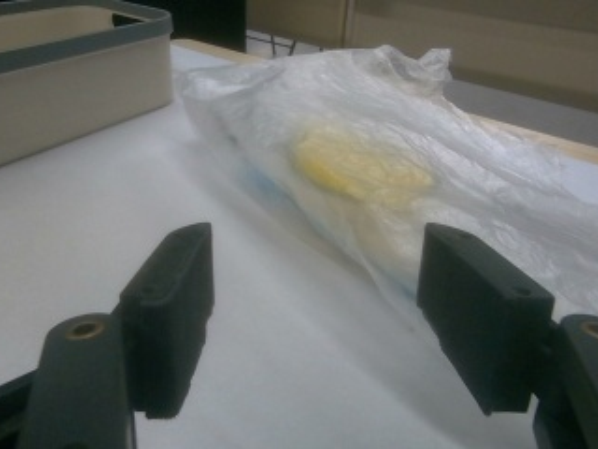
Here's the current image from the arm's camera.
Of the two, the spot at pixel (234, 238) and the spot at pixel (477, 51), the one nearest the camera is the spot at pixel (234, 238).
The picture puts the spot at pixel (363, 423) at a depth of 0.180 meters.
In the real scene, the spot at pixel (387, 294) and the spot at pixel (311, 305) are separated by 0.045 meters, point to point.
The distance between the lens and the spot at pixel (387, 294) is 0.236 meters.
The estimated depth of the spot at pixel (311, 305) from the camera is 0.231 meters.
In the depth comparison of the spot at pixel (90, 118) and the spot at pixel (28, 49), the closer one is the spot at pixel (28, 49).
Taking depth into account, the spot at pixel (90, 118) and the spot at pixel (234, 238) are 0.221 meters apart.
